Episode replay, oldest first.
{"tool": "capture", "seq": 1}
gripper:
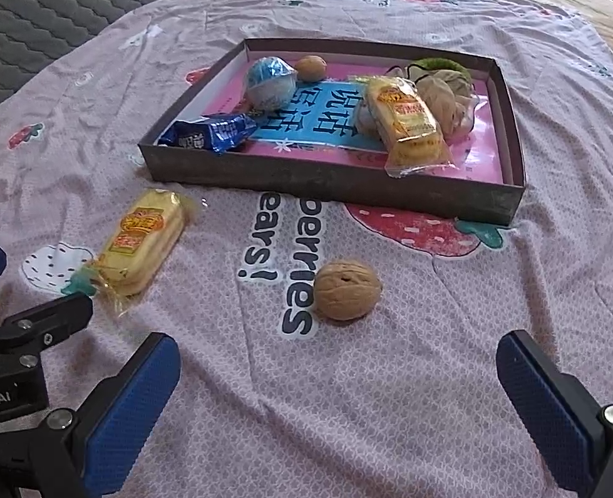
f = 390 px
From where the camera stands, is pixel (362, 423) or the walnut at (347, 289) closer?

pixel (362, 423)

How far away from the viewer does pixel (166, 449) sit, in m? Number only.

0.157

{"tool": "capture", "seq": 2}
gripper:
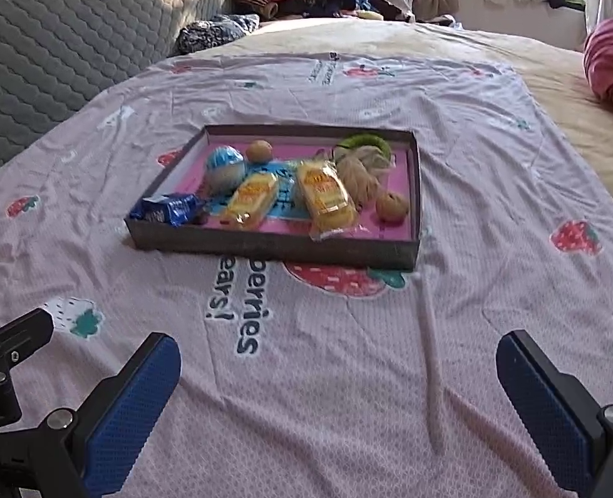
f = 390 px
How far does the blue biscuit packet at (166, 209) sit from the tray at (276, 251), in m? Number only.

0.122

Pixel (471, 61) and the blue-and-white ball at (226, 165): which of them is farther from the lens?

pixel (471, 61)

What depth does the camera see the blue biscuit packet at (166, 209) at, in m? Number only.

0.371

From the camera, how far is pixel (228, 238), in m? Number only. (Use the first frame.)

0.259

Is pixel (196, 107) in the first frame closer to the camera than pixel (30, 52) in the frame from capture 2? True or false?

true

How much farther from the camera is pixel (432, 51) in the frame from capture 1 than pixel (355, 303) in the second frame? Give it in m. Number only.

0.059

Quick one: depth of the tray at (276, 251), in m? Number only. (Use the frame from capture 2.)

0.358

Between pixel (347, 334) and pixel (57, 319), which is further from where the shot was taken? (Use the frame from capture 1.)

pixel (347, 334)

